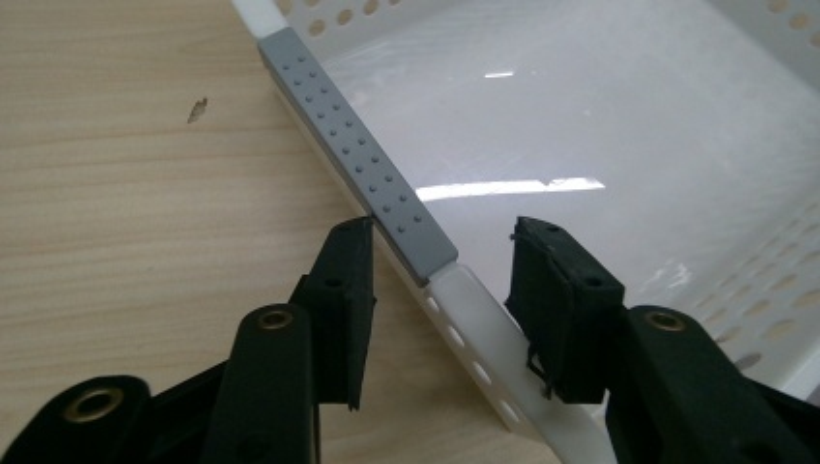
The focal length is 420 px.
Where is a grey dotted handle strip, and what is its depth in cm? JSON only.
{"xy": [426, 250], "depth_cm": 10.8}
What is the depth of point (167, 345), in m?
0.16
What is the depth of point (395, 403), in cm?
16.0
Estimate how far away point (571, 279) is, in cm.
7.8
